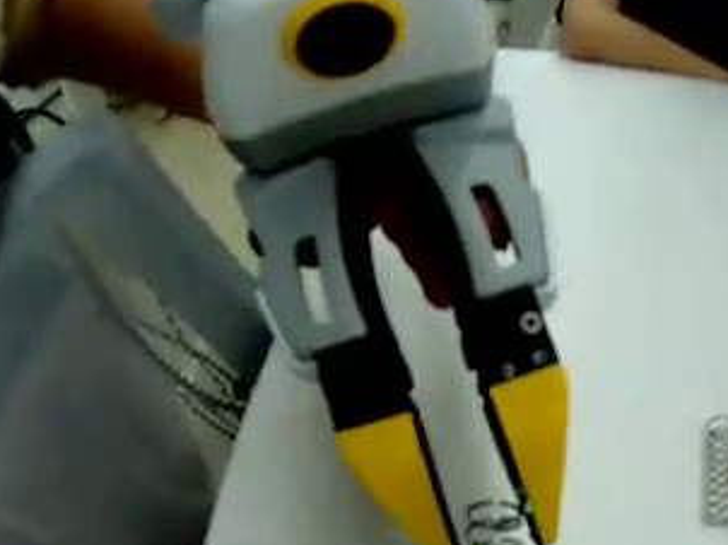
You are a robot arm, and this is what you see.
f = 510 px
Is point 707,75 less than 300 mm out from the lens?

No

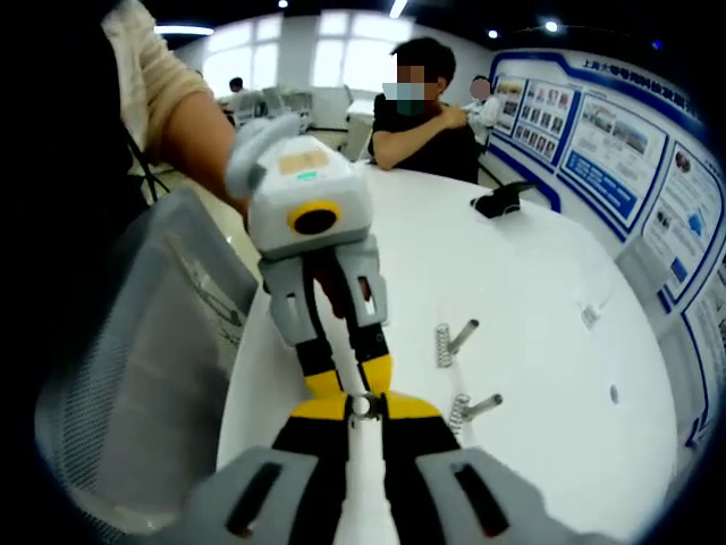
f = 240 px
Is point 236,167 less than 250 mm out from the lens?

Yes

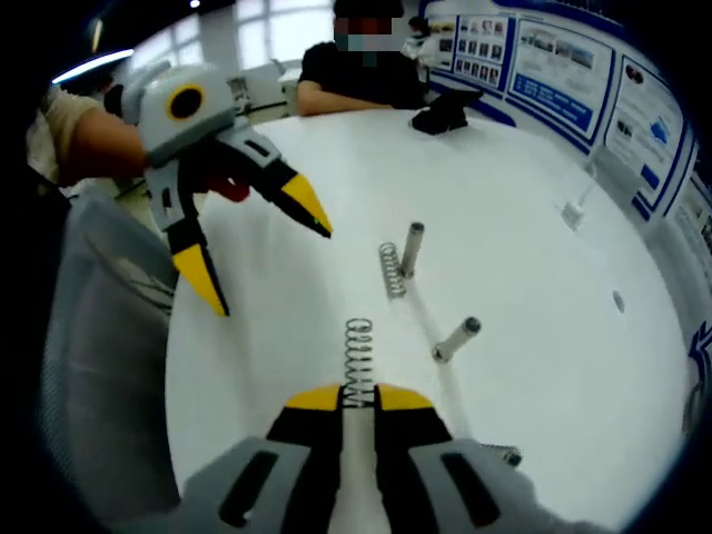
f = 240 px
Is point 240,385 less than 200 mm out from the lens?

Yes

